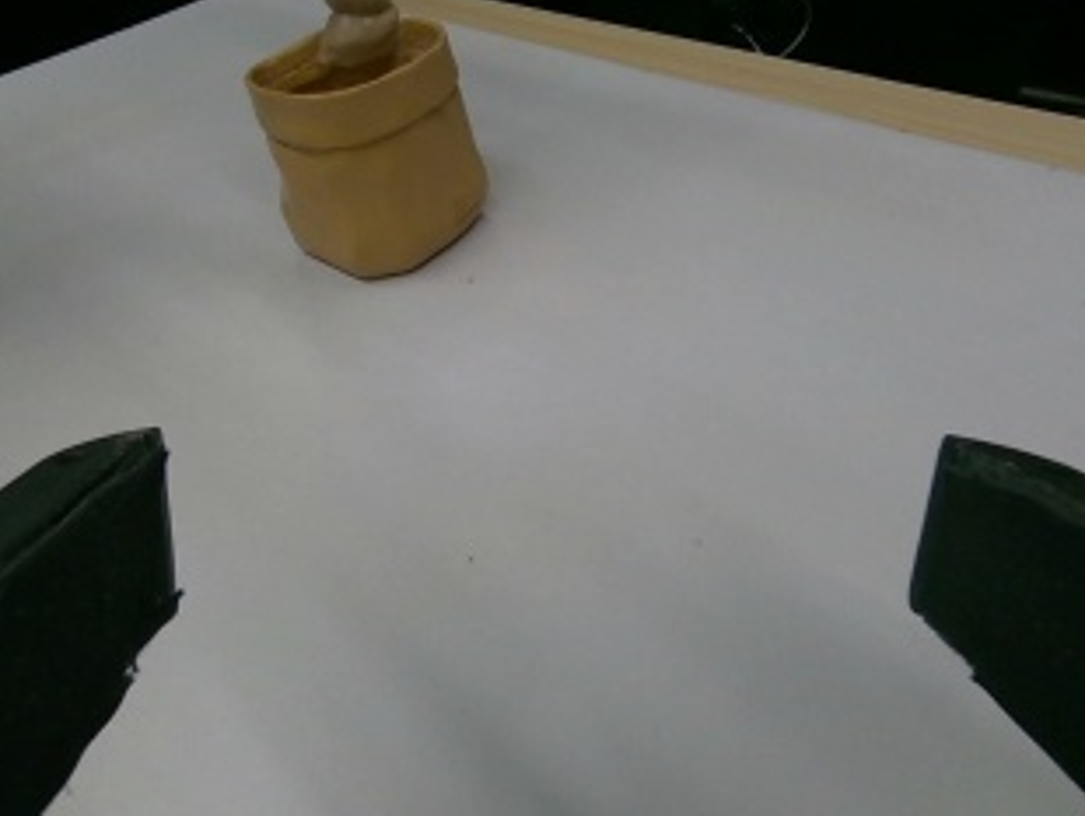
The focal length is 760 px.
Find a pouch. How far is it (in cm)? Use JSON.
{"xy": [369, 141], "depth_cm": 26.6}
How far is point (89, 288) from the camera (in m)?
0.331
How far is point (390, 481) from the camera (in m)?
0.229
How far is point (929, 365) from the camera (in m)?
0.232
